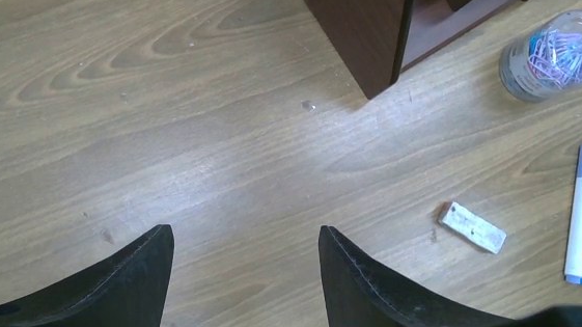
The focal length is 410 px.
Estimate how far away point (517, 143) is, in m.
0.357
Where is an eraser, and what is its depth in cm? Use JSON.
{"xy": [473, 226], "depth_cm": 33.4}
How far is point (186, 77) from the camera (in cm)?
33.5
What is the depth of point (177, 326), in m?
0.317
